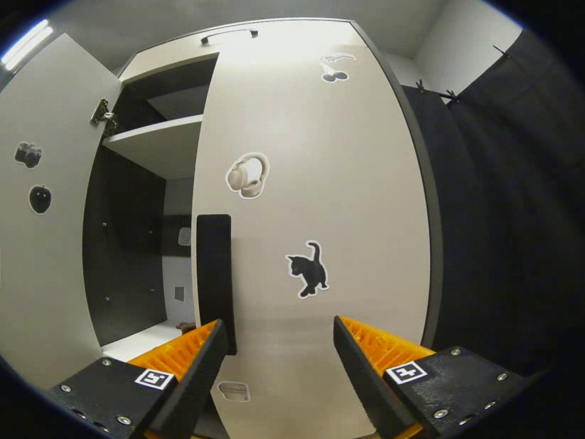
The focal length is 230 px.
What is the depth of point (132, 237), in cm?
43.5
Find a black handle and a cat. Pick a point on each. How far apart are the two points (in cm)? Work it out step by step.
Black handle: pixel (215, 279), depth ≈ 19.1 cm
Cat: pixel (308, 268), depth ≈ 21.1 cm
Gap in the image plane ≈ 8.7 cm
Depth gap = 21.1 - 19.1 = 2.0 cm
Distance = √(gap in the image plane² + depth gap²) = √(8.7² + 2.0²) = 8.9 cm
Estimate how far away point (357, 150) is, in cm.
22.7
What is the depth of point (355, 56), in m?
0.255
